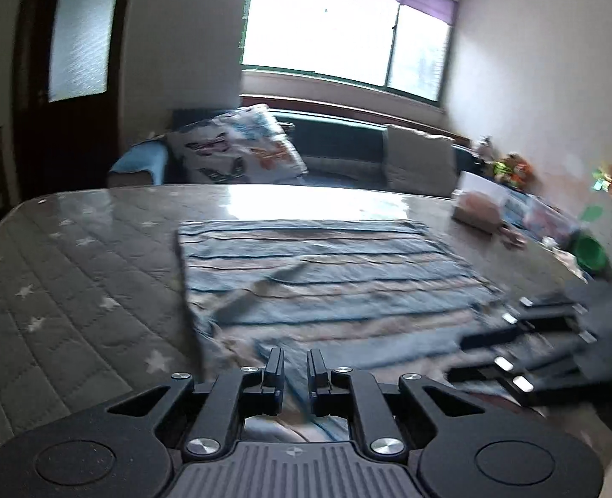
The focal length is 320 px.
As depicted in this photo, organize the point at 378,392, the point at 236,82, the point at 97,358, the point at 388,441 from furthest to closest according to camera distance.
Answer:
the point at 236,82 → the point at 97,358 → the point at 378,392 → the point at 388,441

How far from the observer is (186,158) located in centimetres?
144.6

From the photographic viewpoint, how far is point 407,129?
1.995 metres

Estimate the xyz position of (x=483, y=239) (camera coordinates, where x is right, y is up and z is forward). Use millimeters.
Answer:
(378, 29, 599)

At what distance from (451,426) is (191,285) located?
29.3 centimetres

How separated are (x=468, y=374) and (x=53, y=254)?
488 millimetres

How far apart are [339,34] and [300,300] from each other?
2.883 m

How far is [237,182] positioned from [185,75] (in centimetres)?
87.6

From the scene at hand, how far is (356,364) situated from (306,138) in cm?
182.2

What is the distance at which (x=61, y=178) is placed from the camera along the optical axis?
172.5cm

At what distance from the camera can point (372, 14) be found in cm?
231.5

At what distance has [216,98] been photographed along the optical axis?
1777 millimetres

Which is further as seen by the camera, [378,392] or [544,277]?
[544,277]

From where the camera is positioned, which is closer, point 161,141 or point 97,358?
point 97,358

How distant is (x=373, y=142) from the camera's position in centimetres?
201.8

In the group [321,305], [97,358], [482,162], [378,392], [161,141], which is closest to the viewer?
[378,392]

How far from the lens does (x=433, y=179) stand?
6.756 feet

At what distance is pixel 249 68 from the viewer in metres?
2.326

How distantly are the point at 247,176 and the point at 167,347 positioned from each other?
135.2 cm

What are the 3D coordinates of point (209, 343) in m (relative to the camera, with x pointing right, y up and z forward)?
(-0.080, -0.077, 0.244)

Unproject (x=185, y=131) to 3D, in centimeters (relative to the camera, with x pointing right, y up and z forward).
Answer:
(-62.5, 63.3, 149.8)

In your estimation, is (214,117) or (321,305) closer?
(321,305)

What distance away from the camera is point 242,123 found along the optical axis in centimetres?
158.4
